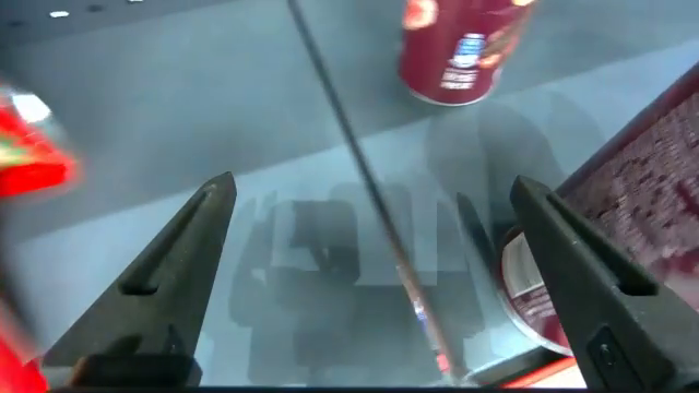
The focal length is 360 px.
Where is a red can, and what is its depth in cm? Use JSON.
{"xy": [462, 33], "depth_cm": 18.5}
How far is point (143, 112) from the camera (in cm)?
22.7
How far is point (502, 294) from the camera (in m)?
0.173
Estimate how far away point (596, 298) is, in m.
0.082
